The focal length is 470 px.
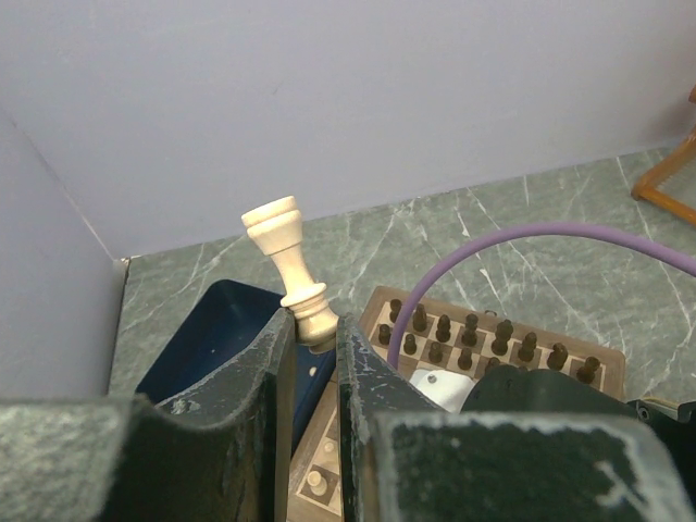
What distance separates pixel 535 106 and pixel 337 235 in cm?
32.9

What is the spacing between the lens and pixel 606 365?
1.640 feet

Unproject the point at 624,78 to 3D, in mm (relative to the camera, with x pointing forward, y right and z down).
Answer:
(639, 375, -247)

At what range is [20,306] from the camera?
490mm

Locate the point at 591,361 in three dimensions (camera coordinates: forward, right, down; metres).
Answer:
(0.473, 0.244, 0.101)

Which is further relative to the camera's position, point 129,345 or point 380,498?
point 129,345

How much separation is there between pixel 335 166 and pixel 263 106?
0.14 meters

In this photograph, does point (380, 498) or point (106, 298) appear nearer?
point (380, 498)

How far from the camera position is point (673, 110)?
2.278ft

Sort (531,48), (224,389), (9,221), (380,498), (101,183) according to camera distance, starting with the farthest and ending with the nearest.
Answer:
(101,183), (531,48), (9,221), (224,389), (380,498)

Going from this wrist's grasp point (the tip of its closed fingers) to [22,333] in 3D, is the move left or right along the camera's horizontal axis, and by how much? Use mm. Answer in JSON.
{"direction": "left", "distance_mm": 336}

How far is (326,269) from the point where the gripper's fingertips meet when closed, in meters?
0.51

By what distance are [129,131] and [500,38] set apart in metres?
0.47

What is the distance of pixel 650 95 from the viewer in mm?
667

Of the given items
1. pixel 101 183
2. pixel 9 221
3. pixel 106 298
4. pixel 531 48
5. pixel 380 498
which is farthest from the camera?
pixel 106 298

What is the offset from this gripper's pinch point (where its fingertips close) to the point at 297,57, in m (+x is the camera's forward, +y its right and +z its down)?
(0.400, -0.051, -0.257)

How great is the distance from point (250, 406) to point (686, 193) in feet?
2.58

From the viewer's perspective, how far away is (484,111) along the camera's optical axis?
0.64 metres

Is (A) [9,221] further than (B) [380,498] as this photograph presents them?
Yes

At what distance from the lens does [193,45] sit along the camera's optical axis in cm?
52.0

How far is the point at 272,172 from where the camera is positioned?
665 mm

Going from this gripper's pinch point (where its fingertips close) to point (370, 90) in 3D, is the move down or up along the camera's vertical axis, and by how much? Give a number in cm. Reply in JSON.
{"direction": "up", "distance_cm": 23.3}

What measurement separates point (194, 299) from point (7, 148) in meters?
0.28

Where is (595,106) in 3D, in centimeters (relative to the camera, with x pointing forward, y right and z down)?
(66.5, 34.9, -21.9)

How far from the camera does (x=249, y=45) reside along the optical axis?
53.1 cm

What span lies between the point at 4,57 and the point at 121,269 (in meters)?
0.32

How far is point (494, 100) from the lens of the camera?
0.63 meters
